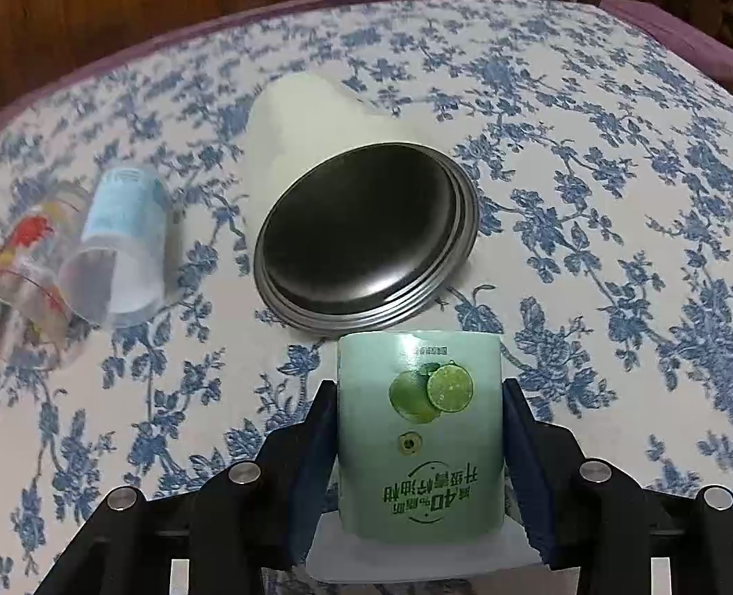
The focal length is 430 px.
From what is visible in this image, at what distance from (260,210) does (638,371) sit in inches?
6.84

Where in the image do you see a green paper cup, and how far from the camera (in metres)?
(419,437), 0.099 metres

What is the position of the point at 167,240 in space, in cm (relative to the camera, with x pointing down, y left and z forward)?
(-3.4, 12.5, 24.5)

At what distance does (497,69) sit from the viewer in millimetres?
349

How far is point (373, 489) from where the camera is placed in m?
0.099

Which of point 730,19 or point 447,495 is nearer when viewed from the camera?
point 447,495

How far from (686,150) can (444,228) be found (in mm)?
256

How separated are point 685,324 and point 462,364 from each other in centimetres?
15.7

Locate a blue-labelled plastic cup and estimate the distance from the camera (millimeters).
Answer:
[119, 243], 180 millimeters

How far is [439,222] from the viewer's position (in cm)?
18.5

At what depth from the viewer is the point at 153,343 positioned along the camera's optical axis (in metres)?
0.202

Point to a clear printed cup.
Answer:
[22,285]

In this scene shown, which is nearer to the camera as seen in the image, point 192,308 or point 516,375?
point 516,375

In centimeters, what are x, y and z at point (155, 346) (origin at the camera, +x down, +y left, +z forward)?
(2.6, 10.9, 20.1)

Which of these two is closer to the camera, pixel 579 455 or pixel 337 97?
pixel 579 455

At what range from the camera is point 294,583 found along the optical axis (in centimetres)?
13.2

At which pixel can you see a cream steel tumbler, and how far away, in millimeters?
[352, 236], 197 millimeters

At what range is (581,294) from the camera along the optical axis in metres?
0.194

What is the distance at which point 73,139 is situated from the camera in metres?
0.366

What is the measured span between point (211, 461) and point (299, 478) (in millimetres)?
99

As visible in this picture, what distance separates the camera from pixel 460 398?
10.0 cm
